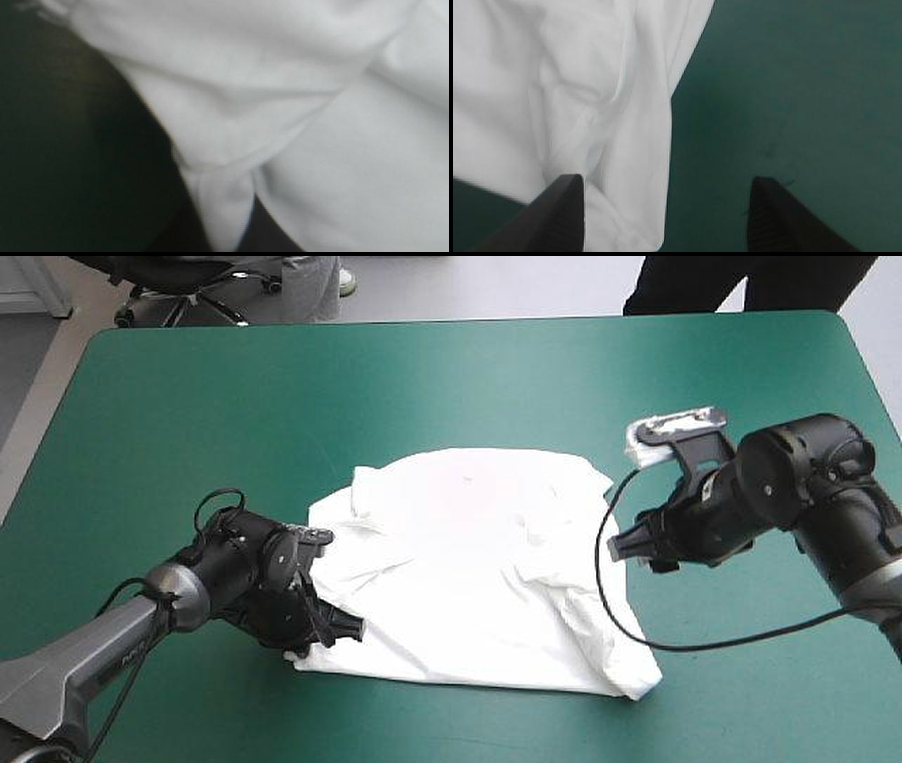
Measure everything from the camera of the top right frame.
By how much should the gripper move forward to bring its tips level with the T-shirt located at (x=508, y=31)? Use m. 0.168m
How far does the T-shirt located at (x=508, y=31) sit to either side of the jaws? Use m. 0.096m left
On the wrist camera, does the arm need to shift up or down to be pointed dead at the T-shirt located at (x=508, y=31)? Up
